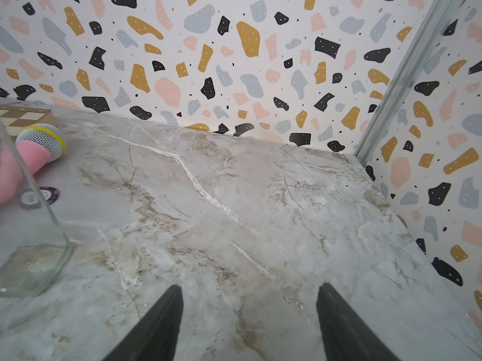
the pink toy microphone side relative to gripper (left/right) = left
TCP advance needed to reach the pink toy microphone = 8 in
